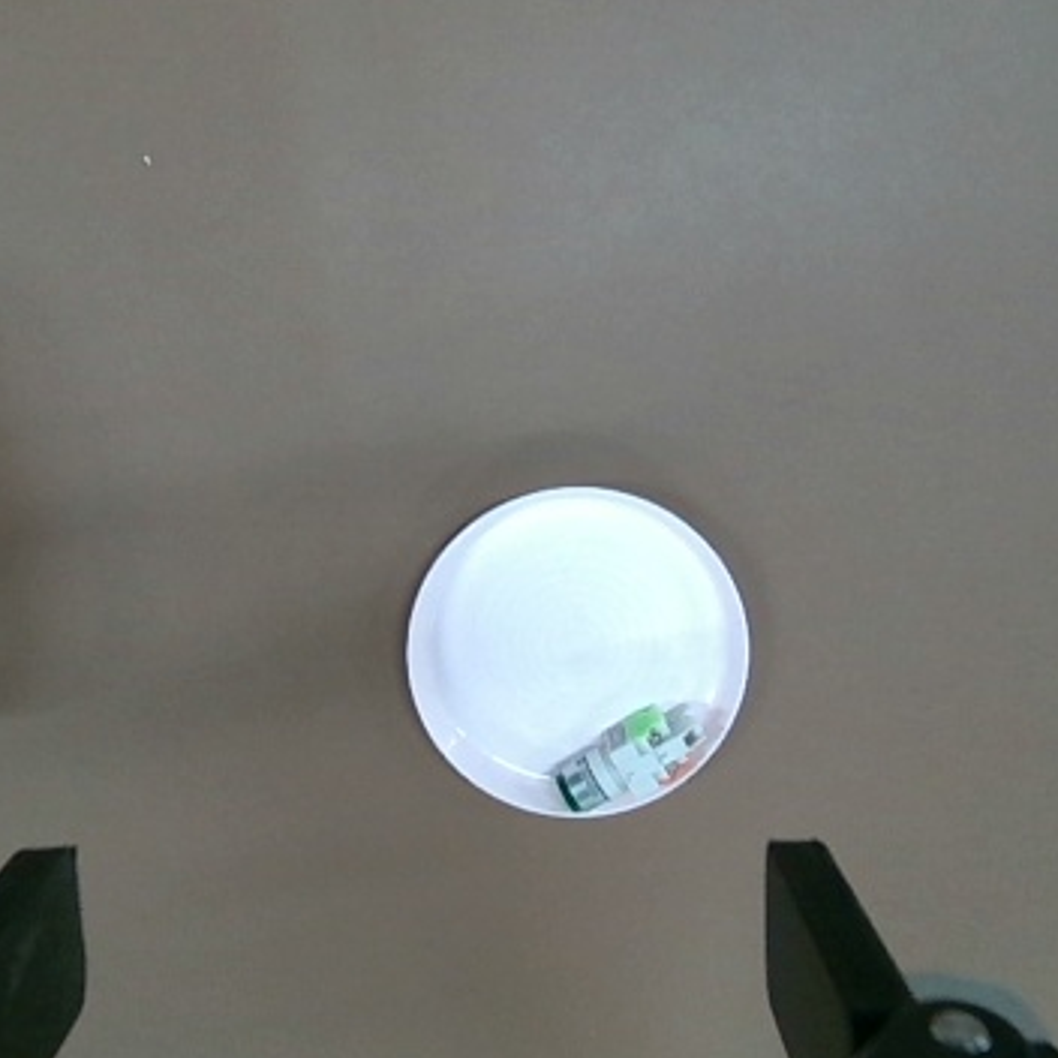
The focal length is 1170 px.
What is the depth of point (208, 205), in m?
0.618
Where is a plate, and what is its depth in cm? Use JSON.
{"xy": [575, 605], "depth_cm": 64.0}
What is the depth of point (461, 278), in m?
0.621
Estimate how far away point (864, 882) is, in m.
0.663
